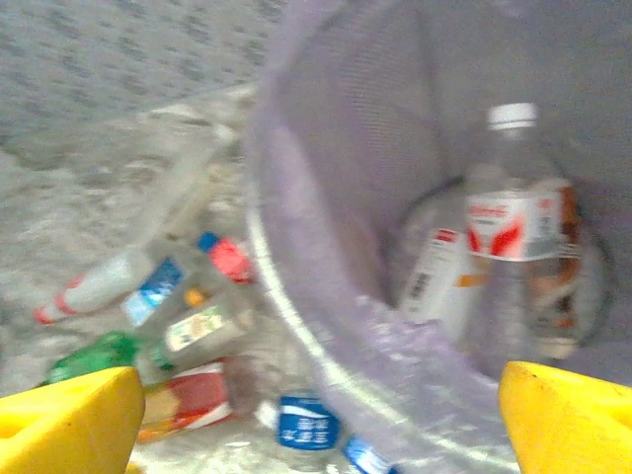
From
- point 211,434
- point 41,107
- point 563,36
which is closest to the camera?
point 563,36

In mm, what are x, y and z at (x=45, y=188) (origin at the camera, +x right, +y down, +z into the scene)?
(-498, -91, 701)

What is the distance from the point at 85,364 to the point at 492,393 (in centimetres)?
49.8

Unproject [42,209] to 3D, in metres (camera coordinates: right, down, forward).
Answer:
(-0.493, -0.050, 0.686)

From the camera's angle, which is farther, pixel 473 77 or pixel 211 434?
pixel 211 434

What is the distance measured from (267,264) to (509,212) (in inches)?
8.17

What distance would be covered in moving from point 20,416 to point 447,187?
42.7 centimetres

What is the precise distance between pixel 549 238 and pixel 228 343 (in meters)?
0.343

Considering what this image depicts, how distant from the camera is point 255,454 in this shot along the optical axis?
0.433 metres

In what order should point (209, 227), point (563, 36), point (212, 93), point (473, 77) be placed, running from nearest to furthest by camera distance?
1. point (563, 36)
2. point (473, 77)
3. point (209, 227)
4. point (212, 93)

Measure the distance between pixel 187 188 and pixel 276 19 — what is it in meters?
0.257

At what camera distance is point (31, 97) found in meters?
0.689

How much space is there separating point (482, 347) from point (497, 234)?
13.1cm

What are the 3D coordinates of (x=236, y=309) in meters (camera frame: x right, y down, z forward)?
(-0.093, 0.083, 0.443)

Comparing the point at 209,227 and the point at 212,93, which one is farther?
the point at 212,93

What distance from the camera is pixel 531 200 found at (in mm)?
289

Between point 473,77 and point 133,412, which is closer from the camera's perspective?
point 133,412

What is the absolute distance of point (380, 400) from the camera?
14.7 cm

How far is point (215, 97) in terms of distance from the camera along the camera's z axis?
0.624m

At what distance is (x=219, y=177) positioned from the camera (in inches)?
21.48

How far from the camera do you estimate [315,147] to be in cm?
22.6

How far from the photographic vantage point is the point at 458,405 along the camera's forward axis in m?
0.145

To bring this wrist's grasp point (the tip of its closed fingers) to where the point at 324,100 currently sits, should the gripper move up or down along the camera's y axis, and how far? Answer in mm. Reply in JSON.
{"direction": "up", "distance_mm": 114}

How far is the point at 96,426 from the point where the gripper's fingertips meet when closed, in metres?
0.048

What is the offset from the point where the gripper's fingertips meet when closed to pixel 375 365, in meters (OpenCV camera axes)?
(0.023, 0.018, 0.068)

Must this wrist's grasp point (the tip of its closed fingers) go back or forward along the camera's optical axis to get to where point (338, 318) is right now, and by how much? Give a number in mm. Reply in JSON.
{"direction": "forward", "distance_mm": 85}

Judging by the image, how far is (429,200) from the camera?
1.446ft
